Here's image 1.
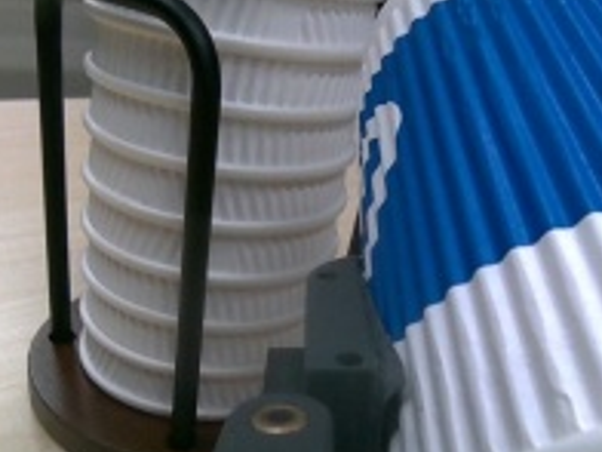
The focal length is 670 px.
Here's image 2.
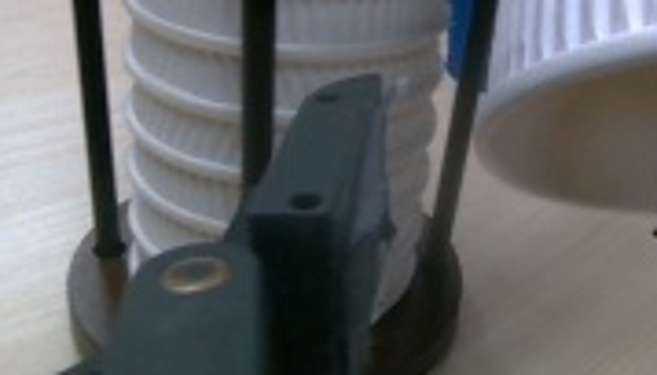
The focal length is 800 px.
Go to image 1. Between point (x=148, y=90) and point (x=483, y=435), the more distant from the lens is point (x=148, y=90).
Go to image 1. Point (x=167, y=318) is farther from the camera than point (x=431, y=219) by 93mm.
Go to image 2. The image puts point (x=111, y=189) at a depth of 225mm.
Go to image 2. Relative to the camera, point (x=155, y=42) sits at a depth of 178mm.
